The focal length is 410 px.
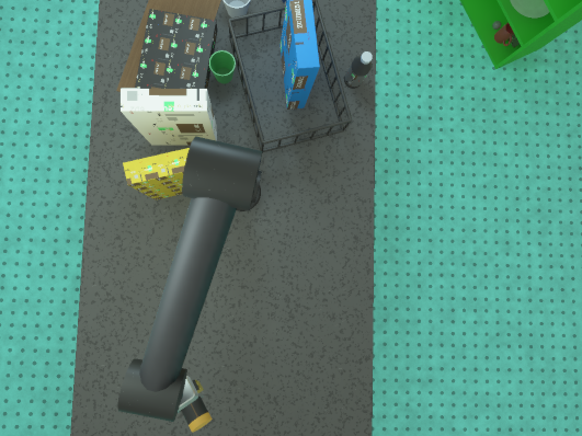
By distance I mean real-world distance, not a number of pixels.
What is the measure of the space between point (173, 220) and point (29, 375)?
52.37 inches

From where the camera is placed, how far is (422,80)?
86.65 inches

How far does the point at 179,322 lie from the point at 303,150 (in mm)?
780

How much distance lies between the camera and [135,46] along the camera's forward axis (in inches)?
48.83

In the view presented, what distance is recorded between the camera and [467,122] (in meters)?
2.21

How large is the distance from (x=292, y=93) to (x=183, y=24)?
39.4 cm

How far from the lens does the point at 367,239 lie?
49.86 inches

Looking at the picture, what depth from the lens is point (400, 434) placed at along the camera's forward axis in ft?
6.70

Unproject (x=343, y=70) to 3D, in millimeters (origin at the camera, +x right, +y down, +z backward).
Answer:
(164, -461, -1301)

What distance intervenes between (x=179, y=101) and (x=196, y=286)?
0.52 meters

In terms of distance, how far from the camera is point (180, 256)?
0.58m

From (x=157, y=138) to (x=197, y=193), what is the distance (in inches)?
27.43

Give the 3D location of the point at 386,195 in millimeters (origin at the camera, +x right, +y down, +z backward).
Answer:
(485, -114, -2132)

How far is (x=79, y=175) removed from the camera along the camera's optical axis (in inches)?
78.08

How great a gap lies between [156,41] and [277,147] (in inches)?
18.48

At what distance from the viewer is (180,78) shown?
1.19 m

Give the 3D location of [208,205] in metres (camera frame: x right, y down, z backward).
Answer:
(-0.109, -0.017, -0.544)

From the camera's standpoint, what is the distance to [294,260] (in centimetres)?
123.9
